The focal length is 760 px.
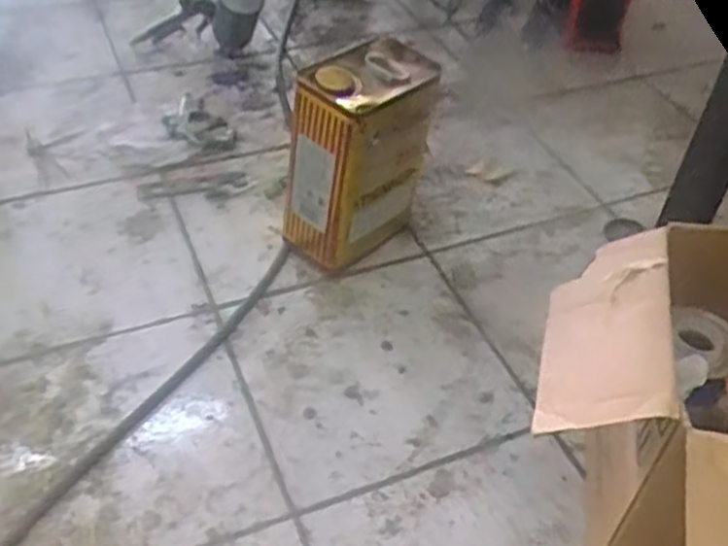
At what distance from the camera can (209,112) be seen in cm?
142.6

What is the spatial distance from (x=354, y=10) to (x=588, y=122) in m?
0.64

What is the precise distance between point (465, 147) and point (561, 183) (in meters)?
0.18

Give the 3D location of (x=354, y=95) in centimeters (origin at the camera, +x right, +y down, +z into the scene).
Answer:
(-1.1, -20.6, 88.6)

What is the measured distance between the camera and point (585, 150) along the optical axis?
1.39 metres

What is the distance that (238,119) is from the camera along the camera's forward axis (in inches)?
51.63

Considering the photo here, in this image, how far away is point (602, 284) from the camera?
676 millimetres

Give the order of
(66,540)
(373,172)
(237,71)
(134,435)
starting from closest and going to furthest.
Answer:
(66,540) → (134,435) → (373,172) → (237,71)

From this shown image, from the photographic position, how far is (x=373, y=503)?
78.3 cm

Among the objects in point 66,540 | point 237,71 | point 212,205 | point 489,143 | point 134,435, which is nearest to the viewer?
point 66,540

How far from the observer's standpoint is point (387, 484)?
31.52 inches

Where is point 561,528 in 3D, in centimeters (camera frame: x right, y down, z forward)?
(20.0, 26.0, 77.4)

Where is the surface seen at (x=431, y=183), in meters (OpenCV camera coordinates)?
(0.107, -0.144, 1.220)

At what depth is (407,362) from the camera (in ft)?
3.04

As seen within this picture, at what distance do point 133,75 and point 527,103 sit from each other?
0.77m

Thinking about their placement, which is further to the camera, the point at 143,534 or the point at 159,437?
the point at 159,437

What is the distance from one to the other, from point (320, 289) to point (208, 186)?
0.29 meters

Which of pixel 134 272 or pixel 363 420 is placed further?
pixel 134 272

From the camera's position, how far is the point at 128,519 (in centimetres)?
75.6

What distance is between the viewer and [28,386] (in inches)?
34.19

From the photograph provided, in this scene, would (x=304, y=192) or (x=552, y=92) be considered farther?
(x=552, y=92)

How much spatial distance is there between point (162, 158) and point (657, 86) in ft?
3.08

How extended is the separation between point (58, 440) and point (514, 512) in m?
0.49
